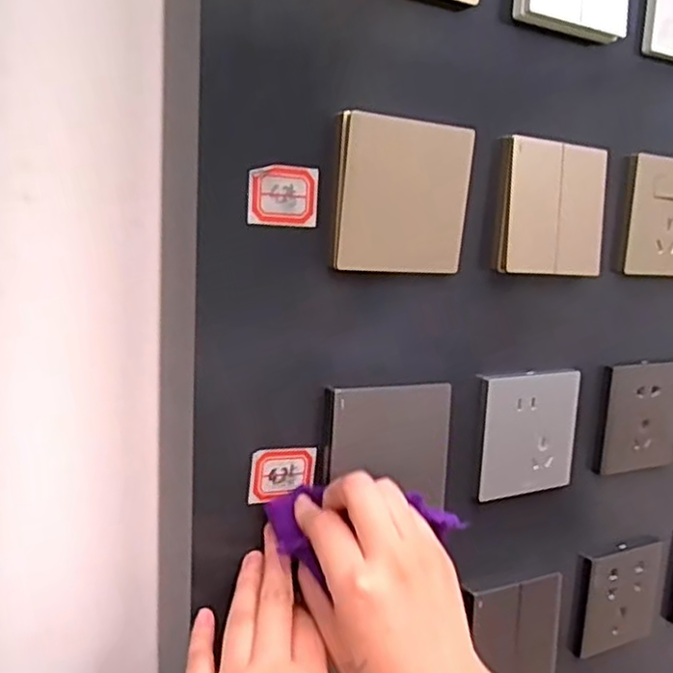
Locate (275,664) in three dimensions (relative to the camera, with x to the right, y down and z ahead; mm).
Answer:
(-29, 157, 328)

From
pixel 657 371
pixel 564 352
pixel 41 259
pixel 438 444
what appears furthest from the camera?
pixel 657 371

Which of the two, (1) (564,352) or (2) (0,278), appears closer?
(2) (0,278)

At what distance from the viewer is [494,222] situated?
1.457 ft

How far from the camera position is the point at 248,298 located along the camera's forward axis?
0.37 m

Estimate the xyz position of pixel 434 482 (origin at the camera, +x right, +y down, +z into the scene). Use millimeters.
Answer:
(63, 94, 441)

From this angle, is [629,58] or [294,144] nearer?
[294,144]

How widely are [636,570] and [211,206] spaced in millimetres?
458

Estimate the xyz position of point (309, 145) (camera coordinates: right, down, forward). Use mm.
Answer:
(-15, -103, 369)

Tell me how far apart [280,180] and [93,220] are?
11.5cm

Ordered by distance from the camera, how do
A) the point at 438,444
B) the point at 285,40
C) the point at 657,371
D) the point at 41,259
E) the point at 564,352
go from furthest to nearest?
the point at 657,371 > the point at 564,352 > the point at 438,444 > the point at 41,259 > the point at 285,40

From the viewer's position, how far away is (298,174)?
370 mm

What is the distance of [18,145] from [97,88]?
0.05 metres

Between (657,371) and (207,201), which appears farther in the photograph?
(657,371)

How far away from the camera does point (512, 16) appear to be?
418 millimetres

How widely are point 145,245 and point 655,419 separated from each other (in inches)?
16.04

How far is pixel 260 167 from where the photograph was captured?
35.9cm

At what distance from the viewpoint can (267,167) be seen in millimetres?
361

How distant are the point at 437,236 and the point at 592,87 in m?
0.16

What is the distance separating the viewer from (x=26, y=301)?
0.39 meters

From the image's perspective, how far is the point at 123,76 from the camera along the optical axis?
38.7 centimetres

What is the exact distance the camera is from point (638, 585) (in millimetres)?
567

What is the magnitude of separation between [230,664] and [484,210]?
30.5 cm
